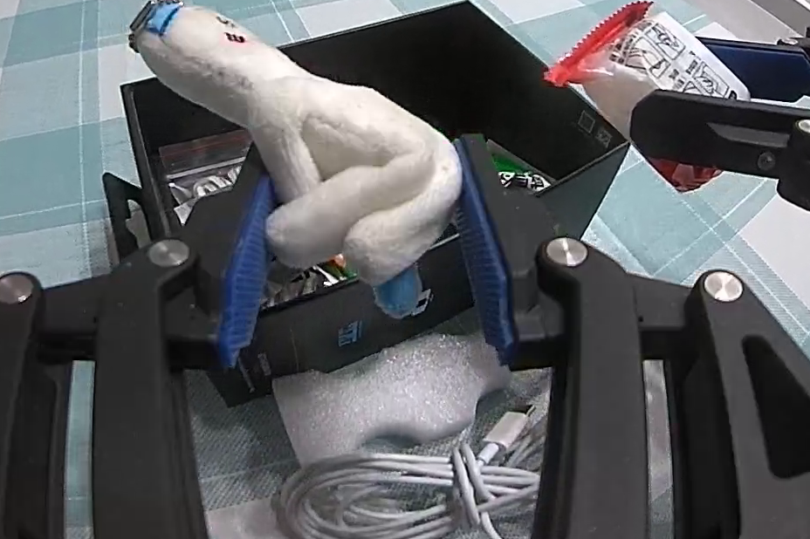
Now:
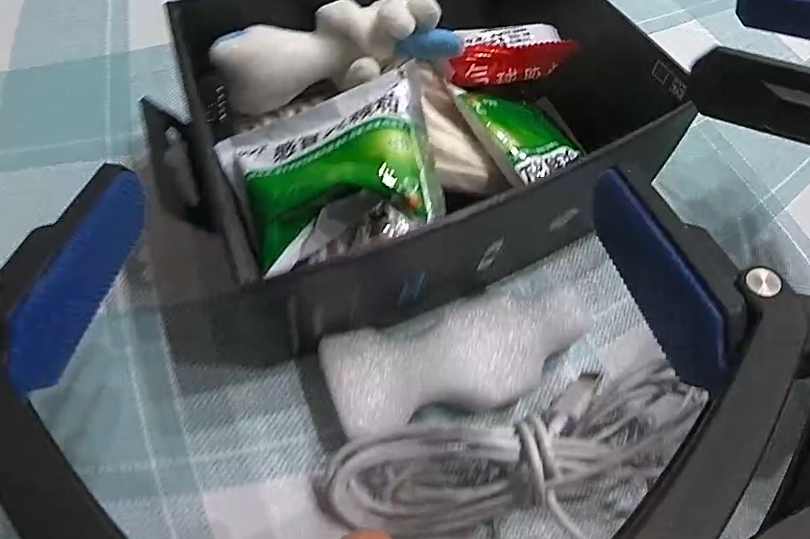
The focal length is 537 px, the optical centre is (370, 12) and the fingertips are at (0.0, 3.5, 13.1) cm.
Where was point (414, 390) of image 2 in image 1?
[358, 424]
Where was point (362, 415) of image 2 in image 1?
[313, 447]
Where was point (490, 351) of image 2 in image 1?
[427, 387]
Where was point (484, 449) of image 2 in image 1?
[423, 475]
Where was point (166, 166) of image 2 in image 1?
[126, 233]
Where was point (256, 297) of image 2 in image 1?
[213, 344]
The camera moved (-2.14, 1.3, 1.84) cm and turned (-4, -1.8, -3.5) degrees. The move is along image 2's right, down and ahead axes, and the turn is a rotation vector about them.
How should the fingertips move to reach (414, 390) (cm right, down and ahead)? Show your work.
Match in image 1: (358, 424)
Lens distortion: too large to triangulate
Depth by eye ≈ 13.3 cm
Right of the camera ≈ 1.3 cm
Down from the camera ≈ 11.5 cm
Offset = (right, down, depth) - fingertips = (1.3, 11.5, 13.3) - (0.0, 3.5, 13.1) = (1.3, 8.0, 0.2) cm
Is that point where the fingertips would close? no
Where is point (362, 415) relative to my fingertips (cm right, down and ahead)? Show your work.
Match in image 1: (313, 447)
Lens distortion: too large to triangulate
Depth by eye ≈ 12.5 cm
Right of the camera ≈ -0.2 cm
Down from the camera ≈ 11.8 cm
Offset = (right, down, depth) - fingertips = (-0.2, 11.8, 12.5) - (0.0, 3.5, 13.1) = (-0.2, 8.3, -0.6) cm
Is that point where the fingertips would close? no
